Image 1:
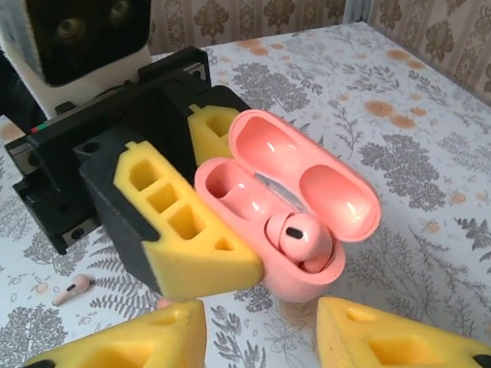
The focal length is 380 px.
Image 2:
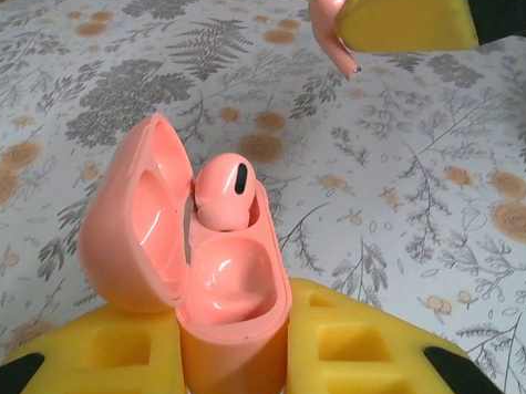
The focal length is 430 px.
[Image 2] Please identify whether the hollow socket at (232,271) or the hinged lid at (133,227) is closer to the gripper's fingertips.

the hollow socket

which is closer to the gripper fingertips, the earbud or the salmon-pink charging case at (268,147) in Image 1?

the earbud

